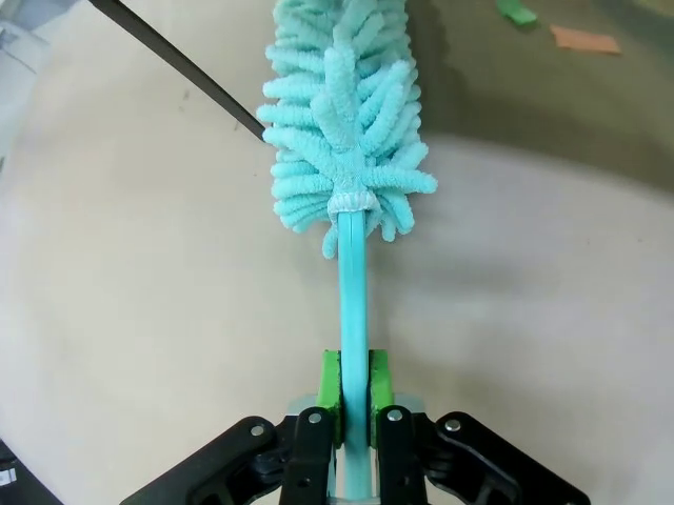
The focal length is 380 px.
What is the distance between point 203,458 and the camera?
0.087 m

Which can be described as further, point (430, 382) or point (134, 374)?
point (134, 374)

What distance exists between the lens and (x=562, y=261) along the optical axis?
7.16 inches

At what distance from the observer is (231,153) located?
24.2 centimetres

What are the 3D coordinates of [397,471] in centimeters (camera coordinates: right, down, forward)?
(1.5, 5.1, 8.1)

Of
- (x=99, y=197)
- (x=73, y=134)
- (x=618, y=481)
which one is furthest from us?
(x=73, y=134)

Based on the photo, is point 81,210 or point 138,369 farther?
point 81,210

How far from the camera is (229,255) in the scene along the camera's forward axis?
0.774ft

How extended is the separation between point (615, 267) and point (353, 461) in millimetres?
173

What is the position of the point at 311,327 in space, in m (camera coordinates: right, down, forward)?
(-0.013, 0.039, 0.217)

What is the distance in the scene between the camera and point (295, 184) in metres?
0.131

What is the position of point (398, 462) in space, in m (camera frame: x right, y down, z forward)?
(0.016, 0.050, 0.084)

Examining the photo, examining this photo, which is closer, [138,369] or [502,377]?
[502,377]

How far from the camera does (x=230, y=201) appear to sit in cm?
23.9

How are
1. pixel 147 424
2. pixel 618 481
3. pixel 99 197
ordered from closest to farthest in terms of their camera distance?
pixel 618 481, pixel 147 424, pixel 99 197

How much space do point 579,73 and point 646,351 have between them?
176mm

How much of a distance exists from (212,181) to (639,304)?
28.0 cm

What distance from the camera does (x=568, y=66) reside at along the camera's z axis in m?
0.187

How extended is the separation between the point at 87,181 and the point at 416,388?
311mm

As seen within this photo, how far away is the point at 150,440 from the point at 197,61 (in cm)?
29.9

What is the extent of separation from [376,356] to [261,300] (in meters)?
0.112

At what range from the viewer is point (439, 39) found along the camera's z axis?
212 mm

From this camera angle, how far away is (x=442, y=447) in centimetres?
9.2
